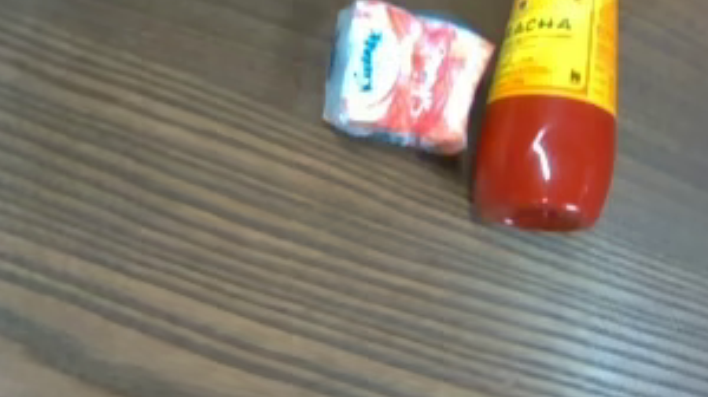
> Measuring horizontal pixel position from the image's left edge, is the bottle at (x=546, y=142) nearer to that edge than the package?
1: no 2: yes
1
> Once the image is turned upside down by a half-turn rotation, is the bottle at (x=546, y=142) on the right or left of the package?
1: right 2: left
2
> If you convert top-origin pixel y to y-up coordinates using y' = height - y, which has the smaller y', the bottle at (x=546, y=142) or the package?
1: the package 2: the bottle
2
